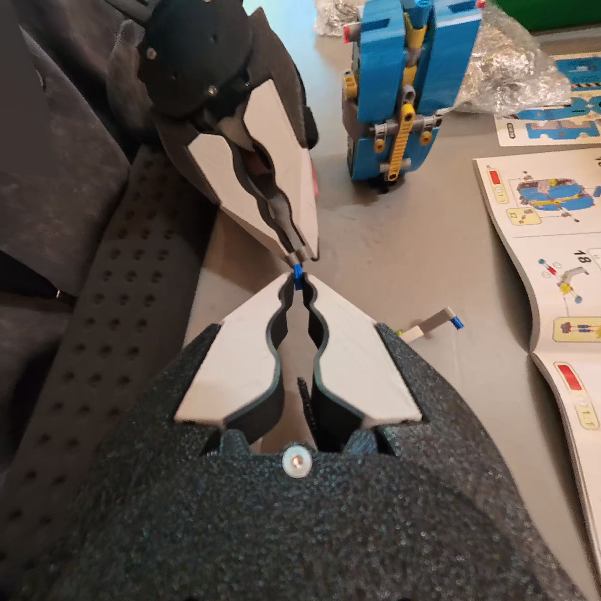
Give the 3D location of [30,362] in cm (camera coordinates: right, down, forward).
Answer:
(-20.2, 4.6, 18.9)

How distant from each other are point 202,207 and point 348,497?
256mm

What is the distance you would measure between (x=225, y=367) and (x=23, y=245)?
0.236 meters

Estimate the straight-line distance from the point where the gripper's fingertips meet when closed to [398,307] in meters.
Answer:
0.094

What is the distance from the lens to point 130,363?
0.619 feet

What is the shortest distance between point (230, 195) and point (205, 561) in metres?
0.163

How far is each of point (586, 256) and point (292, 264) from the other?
212mm

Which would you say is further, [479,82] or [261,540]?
[479,82]

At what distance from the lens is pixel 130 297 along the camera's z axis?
20.8 cm

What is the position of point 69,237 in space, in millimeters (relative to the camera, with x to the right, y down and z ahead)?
(-201, -55, 219)

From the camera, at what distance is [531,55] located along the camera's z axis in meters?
0.221

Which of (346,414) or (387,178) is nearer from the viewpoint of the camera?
(346,414)

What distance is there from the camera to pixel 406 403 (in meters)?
0.067

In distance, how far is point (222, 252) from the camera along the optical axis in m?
0.239

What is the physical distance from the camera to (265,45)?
0.450 feet

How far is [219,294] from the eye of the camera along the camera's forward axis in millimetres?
223

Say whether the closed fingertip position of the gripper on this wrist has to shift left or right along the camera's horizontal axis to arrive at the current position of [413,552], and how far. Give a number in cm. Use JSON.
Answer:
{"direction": "right", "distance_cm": 1.9}

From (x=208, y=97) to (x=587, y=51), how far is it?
40.8cm

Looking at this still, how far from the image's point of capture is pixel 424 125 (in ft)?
0.560

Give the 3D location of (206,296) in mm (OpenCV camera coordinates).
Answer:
(-83, -4, 224)

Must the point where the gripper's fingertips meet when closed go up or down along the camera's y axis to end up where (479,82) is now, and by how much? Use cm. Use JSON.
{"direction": "up", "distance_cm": 17.9}

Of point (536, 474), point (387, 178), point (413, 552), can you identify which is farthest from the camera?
point (387, 178)

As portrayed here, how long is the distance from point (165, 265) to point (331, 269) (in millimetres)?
143

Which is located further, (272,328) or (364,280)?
(364,280)

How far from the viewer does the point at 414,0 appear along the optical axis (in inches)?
5.21

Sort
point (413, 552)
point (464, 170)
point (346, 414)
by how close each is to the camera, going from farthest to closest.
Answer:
point (464, 170)
point (346, 414)
point (413, 552)

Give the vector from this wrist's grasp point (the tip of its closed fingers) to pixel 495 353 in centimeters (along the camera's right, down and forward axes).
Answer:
(14.0, 5.3, 2.7)
